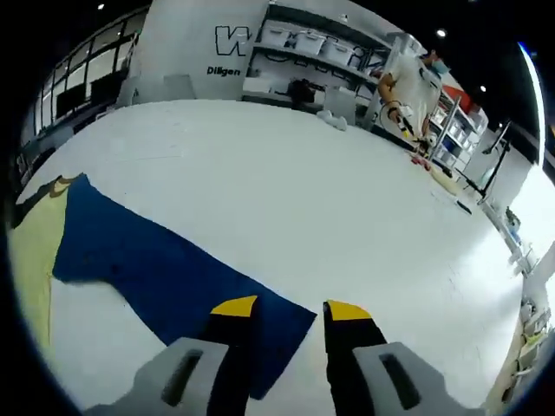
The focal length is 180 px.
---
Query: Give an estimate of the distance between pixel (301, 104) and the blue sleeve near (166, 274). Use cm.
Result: 200.0
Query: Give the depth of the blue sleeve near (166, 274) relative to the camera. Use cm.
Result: 12.8
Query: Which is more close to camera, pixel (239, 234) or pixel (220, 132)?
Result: pixel (239, 234)
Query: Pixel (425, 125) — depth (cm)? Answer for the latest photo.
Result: 87.6
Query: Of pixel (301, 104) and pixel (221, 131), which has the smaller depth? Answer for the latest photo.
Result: pixel (221, 131)
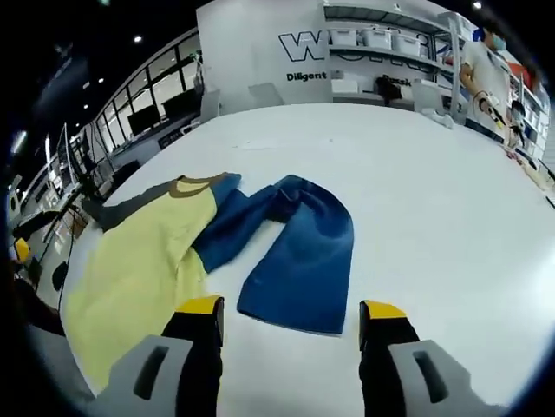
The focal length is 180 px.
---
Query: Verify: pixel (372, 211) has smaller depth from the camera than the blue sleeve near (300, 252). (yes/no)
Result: no
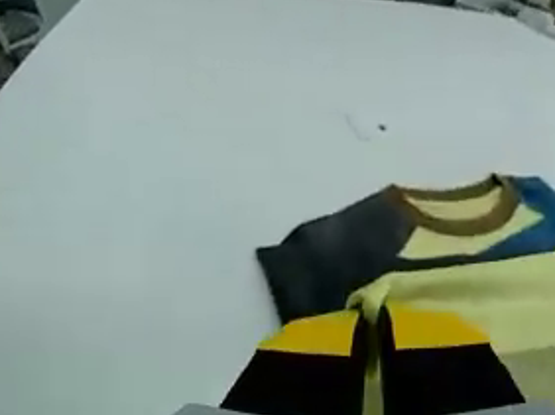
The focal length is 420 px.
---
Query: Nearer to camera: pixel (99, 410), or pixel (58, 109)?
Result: pixel (99, 410)
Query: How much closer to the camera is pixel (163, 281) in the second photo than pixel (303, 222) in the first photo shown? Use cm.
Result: 6.7
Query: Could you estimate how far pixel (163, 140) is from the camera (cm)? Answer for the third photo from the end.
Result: 31.2
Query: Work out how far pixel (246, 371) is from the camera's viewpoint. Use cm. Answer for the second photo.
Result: 9.8
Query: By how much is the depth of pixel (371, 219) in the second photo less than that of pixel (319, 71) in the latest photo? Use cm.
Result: 35.9
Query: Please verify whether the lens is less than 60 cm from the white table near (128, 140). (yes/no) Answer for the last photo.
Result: yes
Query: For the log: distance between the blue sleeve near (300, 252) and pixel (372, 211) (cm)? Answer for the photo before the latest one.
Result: 10.6
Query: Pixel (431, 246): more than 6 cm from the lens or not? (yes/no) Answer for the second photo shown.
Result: yes
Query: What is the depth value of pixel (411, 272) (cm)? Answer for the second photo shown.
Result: 13.7
